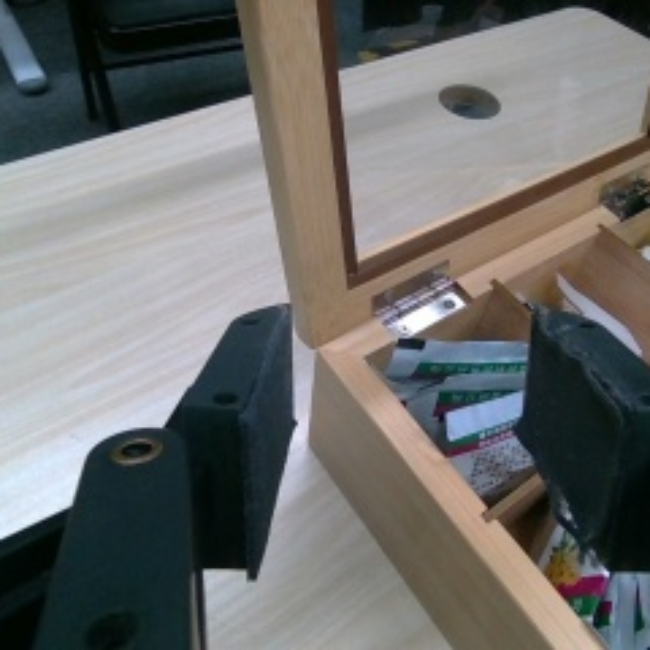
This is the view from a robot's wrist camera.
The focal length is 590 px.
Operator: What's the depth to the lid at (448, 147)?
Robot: Measured from the camera, the lid at (448, 147) is 224 millimeters away.
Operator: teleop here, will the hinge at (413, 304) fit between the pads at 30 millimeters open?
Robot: yes
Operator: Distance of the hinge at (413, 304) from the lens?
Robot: The picture puts the hinge at (413, 304) at a depth of 228 millimeters.
